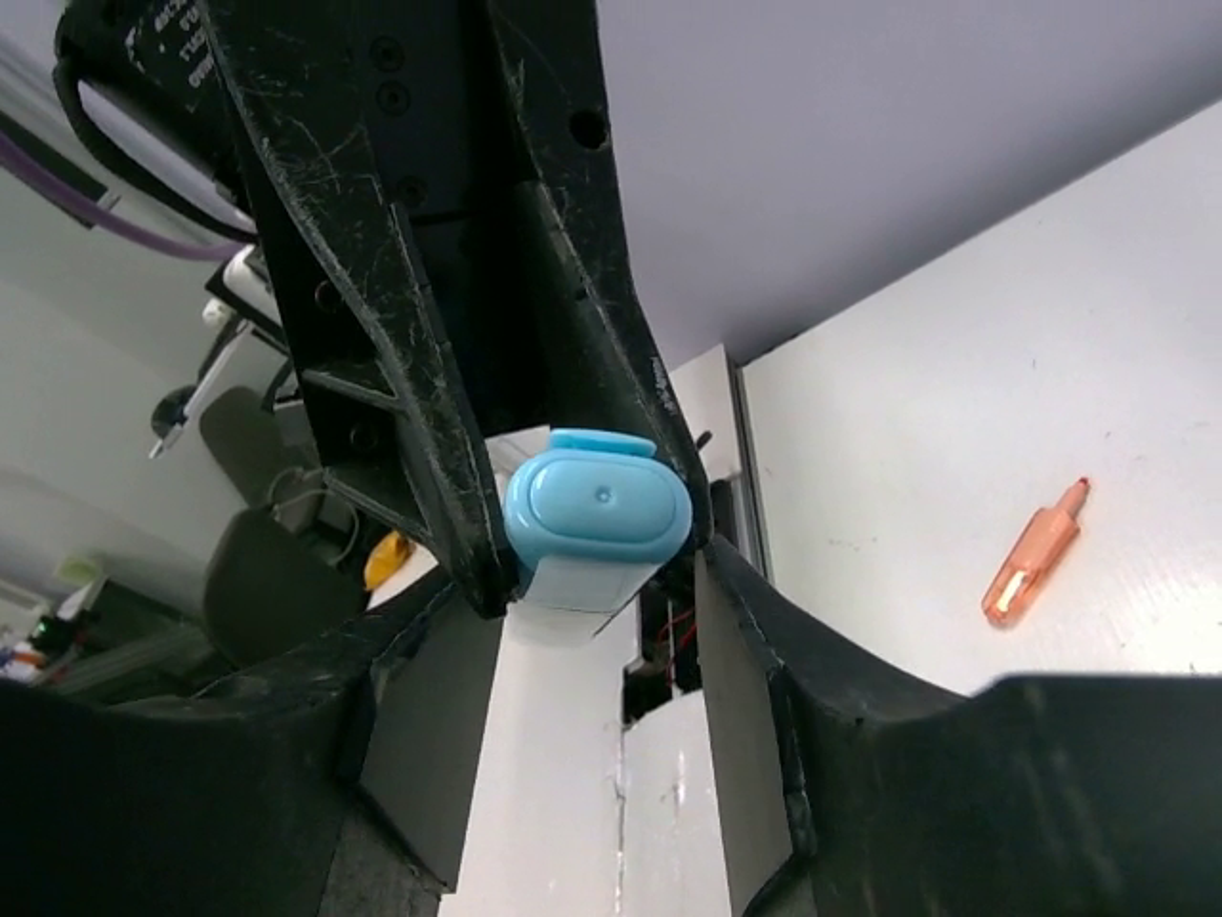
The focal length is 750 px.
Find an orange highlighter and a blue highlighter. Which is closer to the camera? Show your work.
Orange highlighter: pixel (1051, 530), depth ≈ 48.5 cm
Blue highlighter: pixel (596, 511), depth ≈ 9.1 cm
Comparison: 9.1 < 48.5
Closer: blue highlighter
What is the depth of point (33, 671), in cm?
219.0
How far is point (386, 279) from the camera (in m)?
0.117
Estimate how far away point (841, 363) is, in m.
0.717
